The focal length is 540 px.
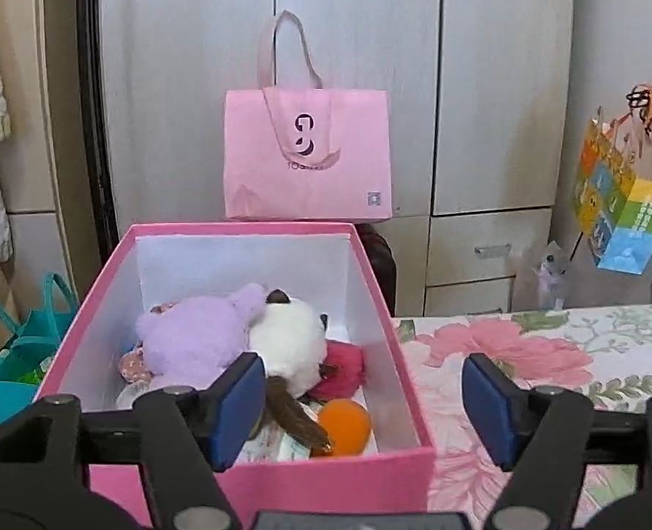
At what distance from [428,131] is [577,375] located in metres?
0.80

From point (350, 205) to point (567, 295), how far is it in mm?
635

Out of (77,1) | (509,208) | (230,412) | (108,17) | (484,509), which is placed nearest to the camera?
(230,412)

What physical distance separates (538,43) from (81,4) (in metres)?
1.04

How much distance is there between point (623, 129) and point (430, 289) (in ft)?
2.00

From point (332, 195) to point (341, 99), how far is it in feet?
0.61

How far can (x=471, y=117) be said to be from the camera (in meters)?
1.15

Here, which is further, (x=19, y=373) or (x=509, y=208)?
(x=509, y=208)

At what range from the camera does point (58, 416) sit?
88mm

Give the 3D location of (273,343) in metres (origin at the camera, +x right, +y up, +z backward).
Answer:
(-0.036, -0.054, -0.373)

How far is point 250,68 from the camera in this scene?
1.02m

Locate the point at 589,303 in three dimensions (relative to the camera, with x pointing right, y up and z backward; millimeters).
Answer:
(610, -94, -1161)

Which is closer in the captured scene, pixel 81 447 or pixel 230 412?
pixel 81 447

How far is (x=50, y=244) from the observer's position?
1.20m

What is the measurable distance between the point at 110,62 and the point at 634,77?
1.06 metres

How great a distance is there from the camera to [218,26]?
973 millimetres

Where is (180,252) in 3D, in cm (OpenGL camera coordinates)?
(-13.2, 1.0, -48.0)

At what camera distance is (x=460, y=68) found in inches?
43.16

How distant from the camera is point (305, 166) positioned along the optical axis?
1.00 m

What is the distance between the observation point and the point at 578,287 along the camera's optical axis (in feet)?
3.99

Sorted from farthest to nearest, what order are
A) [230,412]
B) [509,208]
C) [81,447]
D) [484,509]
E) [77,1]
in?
[509,208] > [77,1] > [484,509] > [230,412] > [81,447]

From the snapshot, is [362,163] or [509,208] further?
[509,208]

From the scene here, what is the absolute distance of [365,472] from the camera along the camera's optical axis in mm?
231
